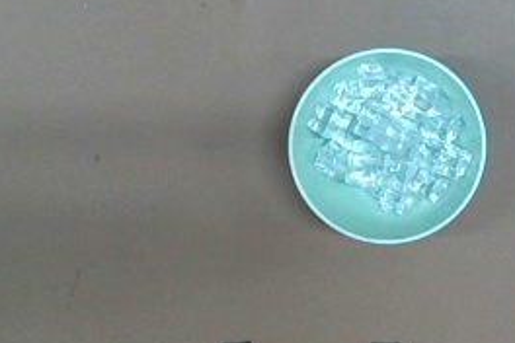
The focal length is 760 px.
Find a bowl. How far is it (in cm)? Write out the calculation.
Location: (344, 205)
Edge pixels: (289, 146), (484, 146)
Span in pixels = 484 - 289 = 195 px
True span ≈ 13.7 cm
Distance = focal length * true span / span in pixels = 760 * 13.7 / 195 = 53.4 cm
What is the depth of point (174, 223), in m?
0.576
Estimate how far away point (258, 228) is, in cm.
57.5
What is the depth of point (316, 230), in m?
0.574
